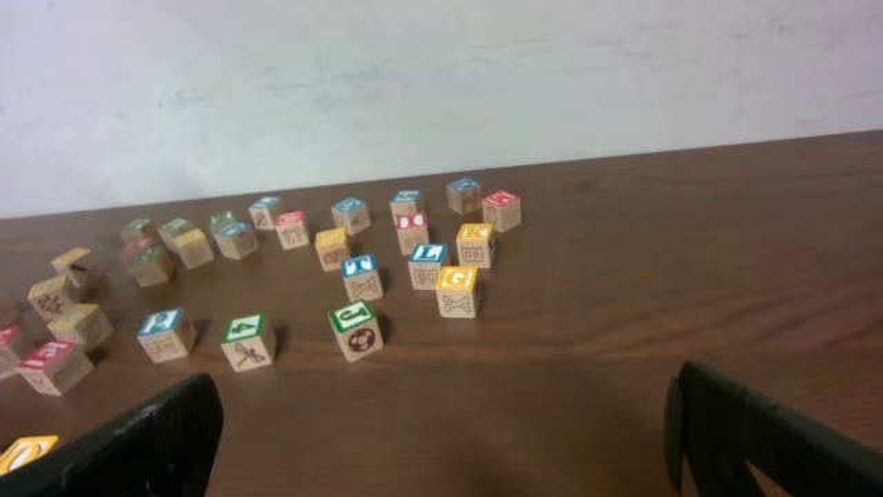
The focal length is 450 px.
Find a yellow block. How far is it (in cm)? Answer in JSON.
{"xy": [458, 276], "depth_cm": 35.5}
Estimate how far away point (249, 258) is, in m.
0.491
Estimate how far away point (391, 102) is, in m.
0.575
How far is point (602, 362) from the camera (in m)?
0.302
